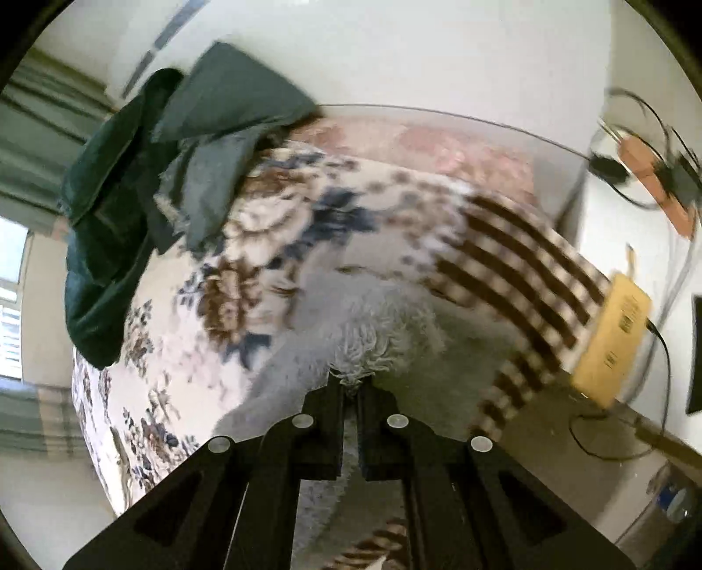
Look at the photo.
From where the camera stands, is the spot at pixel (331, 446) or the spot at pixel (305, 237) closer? the spot at pixel (331, 446)
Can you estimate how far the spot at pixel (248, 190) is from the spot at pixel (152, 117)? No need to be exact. 334 mm
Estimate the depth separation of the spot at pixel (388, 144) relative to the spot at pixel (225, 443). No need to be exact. 302 mm
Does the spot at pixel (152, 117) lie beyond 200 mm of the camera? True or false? true
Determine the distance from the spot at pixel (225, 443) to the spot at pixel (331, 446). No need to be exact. 32 mm
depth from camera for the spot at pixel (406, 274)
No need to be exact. 284 mm
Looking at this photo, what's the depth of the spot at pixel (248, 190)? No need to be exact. 458 mm
